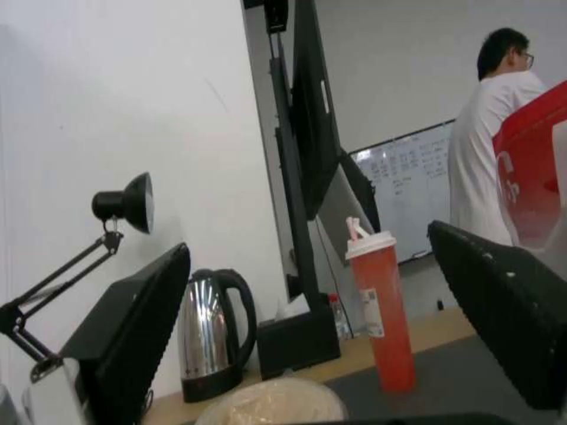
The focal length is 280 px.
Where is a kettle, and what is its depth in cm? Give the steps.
Location: (213, 359)
Edges: (178, 336), (256, 334)
Size in the image = sqrt((256 - 178)^2 + (336 - 334)^2) = 78 px
Physical size: about 20.0 cm
Distance from the camera = focal length * physical size / size in the image = 280 * 20.0 / 78 = 71.8 cm
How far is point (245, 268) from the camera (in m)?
0.884
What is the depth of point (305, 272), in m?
0.995
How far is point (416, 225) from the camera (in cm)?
280.5
